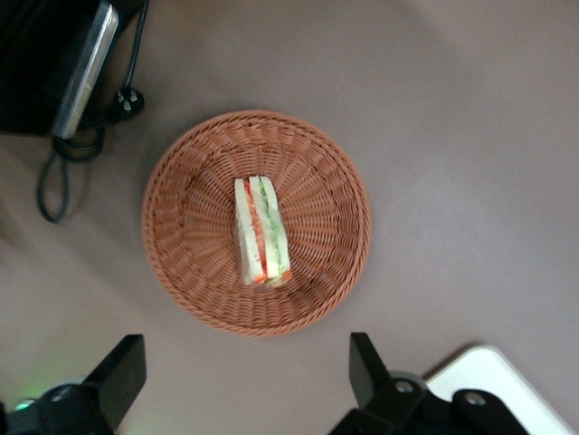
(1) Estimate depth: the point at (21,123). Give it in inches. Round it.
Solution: That's 17 inches.
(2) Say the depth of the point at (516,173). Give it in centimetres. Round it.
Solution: Around 47 centimetres.
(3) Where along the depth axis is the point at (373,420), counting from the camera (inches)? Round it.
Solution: About 3 inches from the camera.
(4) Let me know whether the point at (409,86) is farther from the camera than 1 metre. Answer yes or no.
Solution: no
